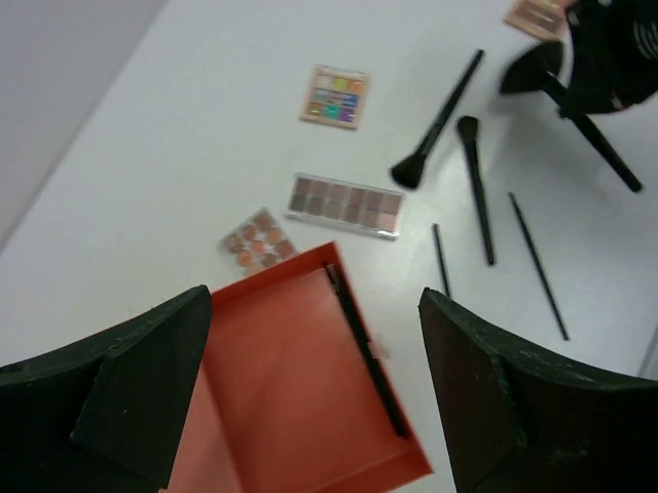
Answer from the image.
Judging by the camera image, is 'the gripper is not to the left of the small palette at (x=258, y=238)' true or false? True.
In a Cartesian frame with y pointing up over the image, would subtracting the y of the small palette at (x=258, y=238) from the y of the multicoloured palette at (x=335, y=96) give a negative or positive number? Positive.
